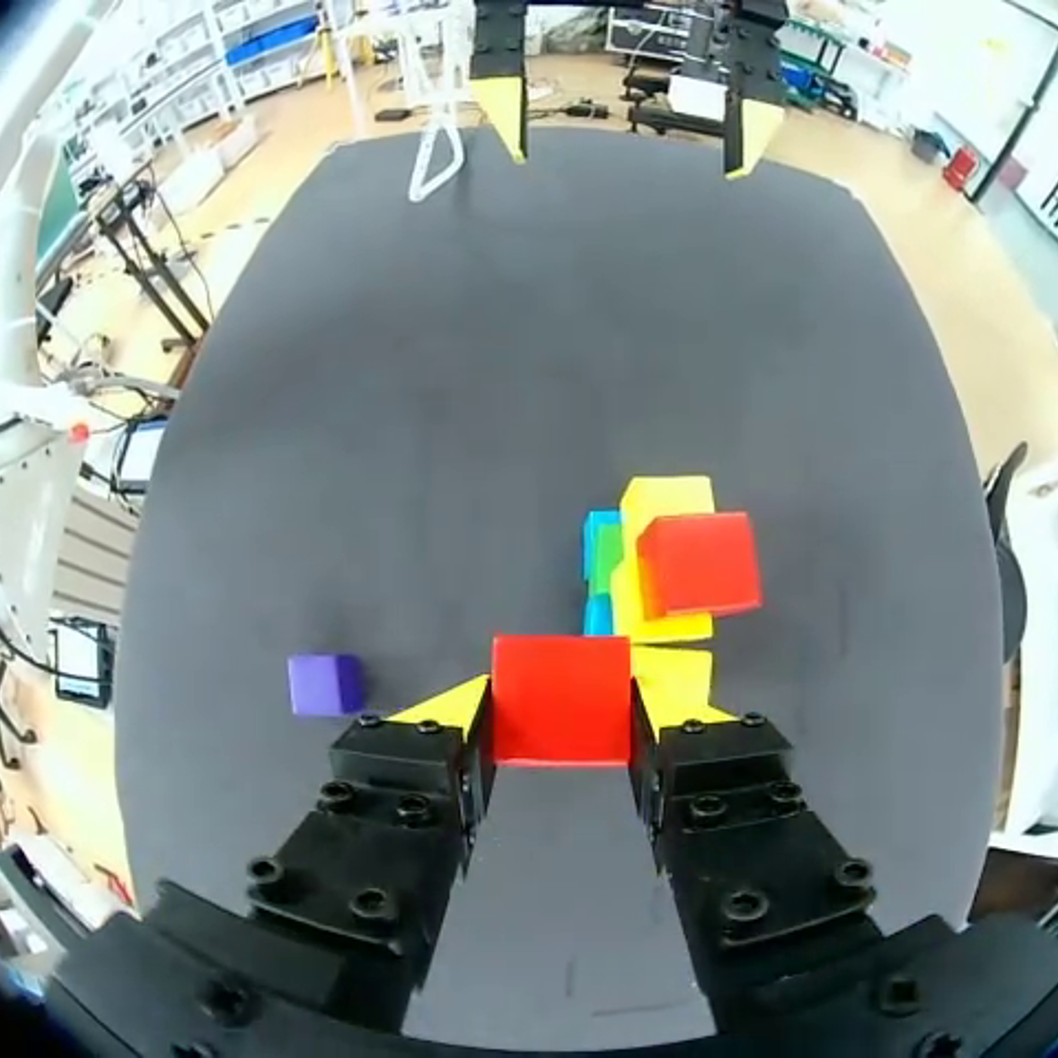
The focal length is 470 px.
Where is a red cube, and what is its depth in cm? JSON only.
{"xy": [699, 567], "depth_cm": 13.2}
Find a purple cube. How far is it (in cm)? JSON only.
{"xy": [327, 682], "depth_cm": 18.9}
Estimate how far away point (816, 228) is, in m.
0.378
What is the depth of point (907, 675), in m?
0.237
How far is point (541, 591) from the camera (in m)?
0.243
